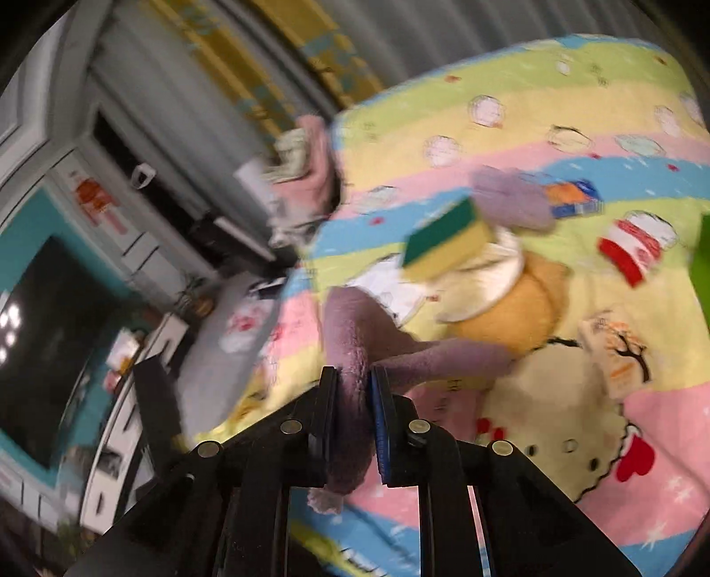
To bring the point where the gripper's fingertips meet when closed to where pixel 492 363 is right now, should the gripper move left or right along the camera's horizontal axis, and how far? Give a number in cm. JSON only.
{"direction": "right", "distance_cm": 9.2}

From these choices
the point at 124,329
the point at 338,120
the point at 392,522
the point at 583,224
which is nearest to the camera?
the point at 392,522

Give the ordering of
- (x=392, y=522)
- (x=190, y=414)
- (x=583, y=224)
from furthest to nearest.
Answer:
(x=190, y=414), (x=583, y=224), (x=392, y=522)

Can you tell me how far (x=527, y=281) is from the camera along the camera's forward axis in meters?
0.21

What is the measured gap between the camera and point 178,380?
1716mm

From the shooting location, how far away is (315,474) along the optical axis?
6.5 cm

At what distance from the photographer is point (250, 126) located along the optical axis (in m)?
1.02

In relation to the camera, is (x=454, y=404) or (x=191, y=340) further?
(x=191, y=340)

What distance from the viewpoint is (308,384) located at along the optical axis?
1.026ft

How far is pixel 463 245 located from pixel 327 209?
0.55m

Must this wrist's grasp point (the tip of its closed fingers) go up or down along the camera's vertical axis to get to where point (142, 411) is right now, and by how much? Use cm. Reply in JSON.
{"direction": "down", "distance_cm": 3.5}

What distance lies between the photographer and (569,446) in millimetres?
129

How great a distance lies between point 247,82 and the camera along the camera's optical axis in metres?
0.83

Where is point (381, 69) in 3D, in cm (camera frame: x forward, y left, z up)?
(71.9, -10.3, 85.3)

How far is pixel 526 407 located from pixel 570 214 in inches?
9.38

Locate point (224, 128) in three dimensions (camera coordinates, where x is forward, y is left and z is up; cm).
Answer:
(103.5, 63.4, 86.6)

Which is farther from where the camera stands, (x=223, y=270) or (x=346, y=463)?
(x=223, y=270)

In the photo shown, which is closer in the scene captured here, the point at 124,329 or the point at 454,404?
the point at 454,404

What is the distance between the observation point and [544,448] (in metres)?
0.14

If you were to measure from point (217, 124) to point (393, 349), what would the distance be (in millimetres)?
1439

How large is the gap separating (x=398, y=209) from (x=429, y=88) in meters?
0.31

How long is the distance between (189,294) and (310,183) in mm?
1911

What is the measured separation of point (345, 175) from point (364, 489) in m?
0.67

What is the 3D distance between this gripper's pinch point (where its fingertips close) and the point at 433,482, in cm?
7.7

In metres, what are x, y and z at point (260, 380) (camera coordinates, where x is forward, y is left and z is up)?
(0.371, 0.135, -0.110)

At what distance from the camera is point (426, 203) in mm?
452

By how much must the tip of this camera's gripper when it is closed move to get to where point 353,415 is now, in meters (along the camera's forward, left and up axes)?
(-0.030, 0.001, -0.006)
